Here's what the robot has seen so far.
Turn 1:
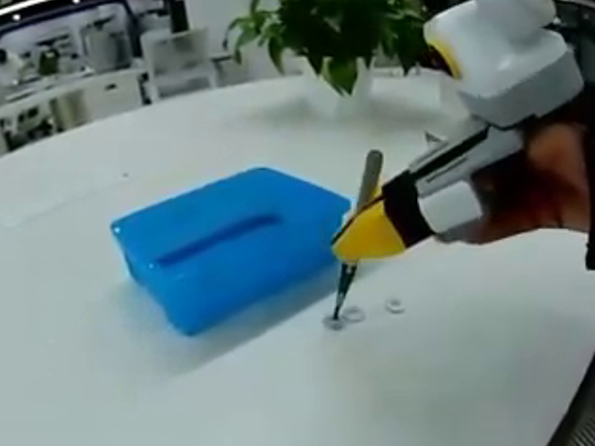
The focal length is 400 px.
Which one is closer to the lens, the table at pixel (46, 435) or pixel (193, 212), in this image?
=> The table at pixel (46, 435)
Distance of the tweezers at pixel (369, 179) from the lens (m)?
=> Approximately 0.238 m
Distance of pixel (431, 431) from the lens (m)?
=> Approximately 0.197 m
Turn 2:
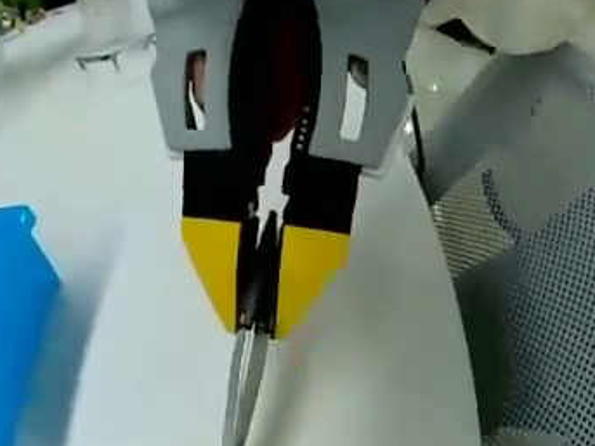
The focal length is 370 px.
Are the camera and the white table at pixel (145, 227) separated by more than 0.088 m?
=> Yes
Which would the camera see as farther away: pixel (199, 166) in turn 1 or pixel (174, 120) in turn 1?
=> Pixel (174, 120) in turn 1
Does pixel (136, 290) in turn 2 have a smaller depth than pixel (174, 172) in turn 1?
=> Yes
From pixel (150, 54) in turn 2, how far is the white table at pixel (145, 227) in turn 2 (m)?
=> Approximately 0.355 m
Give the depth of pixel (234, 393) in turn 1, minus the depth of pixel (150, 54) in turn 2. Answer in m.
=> -0.223 m
